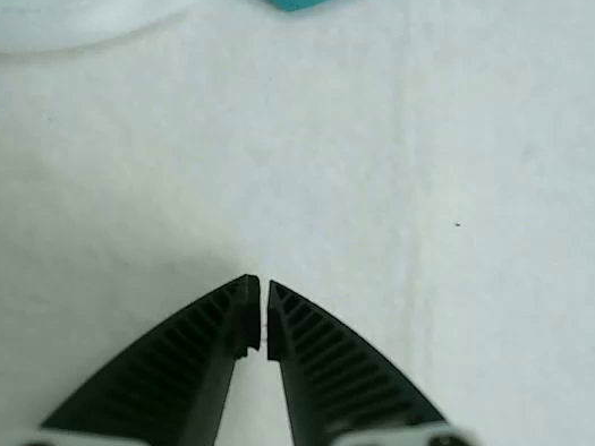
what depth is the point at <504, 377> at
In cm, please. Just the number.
14.9

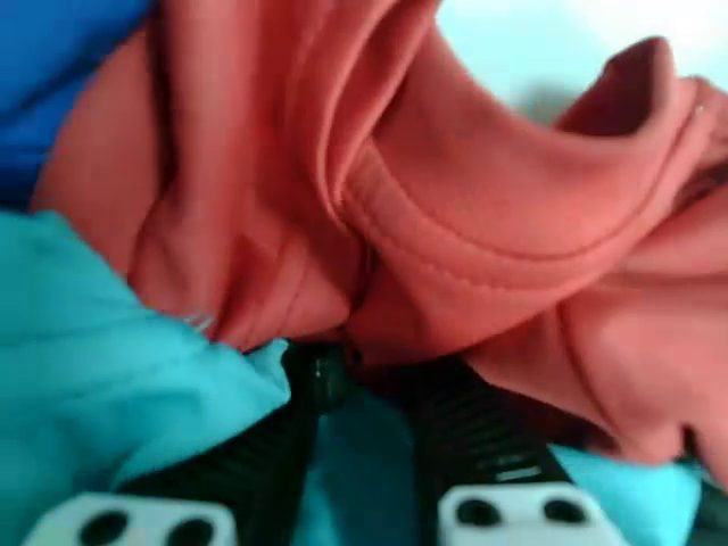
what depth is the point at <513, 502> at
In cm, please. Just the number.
7.6

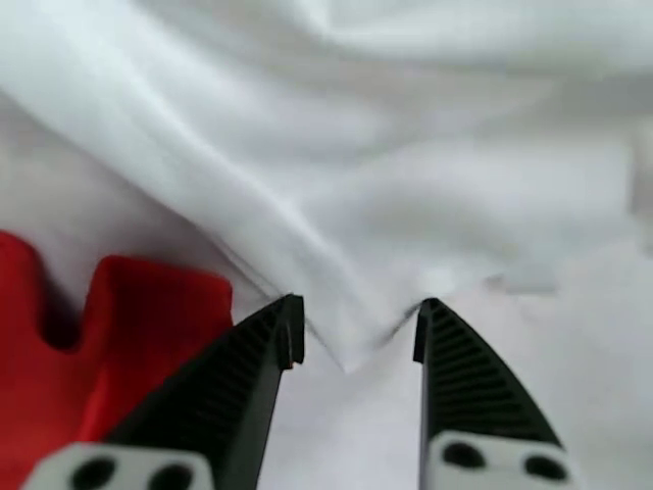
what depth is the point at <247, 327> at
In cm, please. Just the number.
11.5

